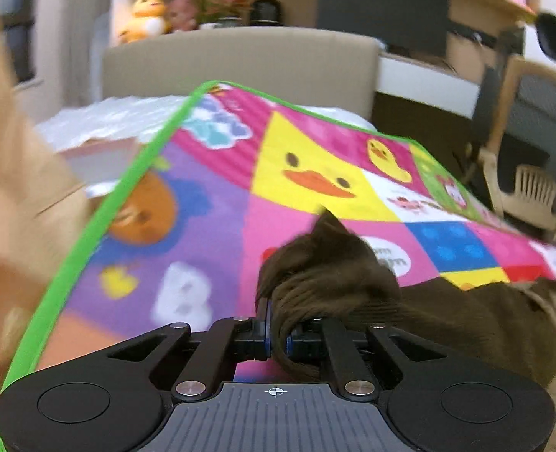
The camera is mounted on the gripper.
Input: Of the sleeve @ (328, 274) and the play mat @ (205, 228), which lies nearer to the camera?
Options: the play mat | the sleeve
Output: the sleeve
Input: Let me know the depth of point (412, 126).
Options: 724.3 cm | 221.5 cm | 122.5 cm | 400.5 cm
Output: 122.5 cm
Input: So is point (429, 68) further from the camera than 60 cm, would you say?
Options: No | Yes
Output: Yes
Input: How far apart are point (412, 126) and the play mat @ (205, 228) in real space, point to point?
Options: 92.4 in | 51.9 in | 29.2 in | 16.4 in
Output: 51.9 in
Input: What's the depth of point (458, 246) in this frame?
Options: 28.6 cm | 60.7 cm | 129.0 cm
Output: 28.6 cm
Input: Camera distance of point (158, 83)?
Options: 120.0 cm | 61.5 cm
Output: 120.0 cm
